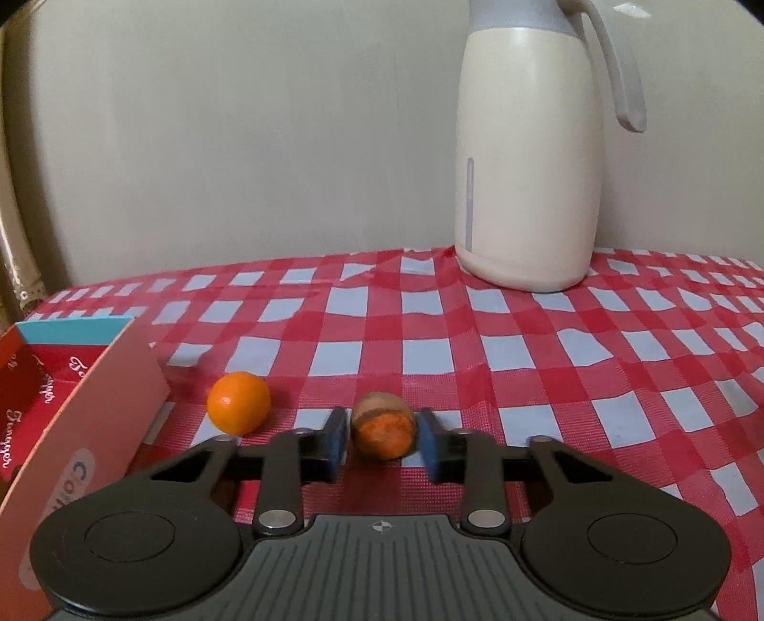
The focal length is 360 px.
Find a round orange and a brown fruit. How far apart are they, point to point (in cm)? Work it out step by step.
Round orange: pixel (239, 397), depth ≈ 16.0 cm
Brown fruit: pixel (383, 425), depth ≈ 13.8 cm
Offset across the image ≈ 6.9 cm
Depth offset = 16.0 − 13.8 = 2.2 cm
Straight-line distance = √(offset across the image² + depth offset²) = √(6.9² + 2.2²) = 7.2 cm
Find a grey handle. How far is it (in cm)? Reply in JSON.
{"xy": [627, 72], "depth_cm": 13.7}
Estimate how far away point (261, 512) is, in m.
0.062
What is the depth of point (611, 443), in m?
0.145
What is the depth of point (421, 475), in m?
0.146
